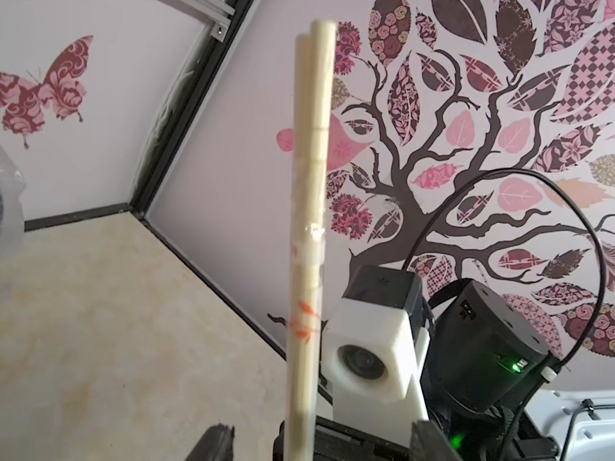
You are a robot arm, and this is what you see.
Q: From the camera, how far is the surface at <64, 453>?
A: roughly 43.6 cm
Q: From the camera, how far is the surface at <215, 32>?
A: roughly 76.2 cm
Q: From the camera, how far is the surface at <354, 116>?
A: roughly 74.0 cm
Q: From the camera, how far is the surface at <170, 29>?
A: roughly 69.9 cm
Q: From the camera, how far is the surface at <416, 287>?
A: roughly 17.1 cm
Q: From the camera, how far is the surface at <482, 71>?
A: roughly 65.7 cm
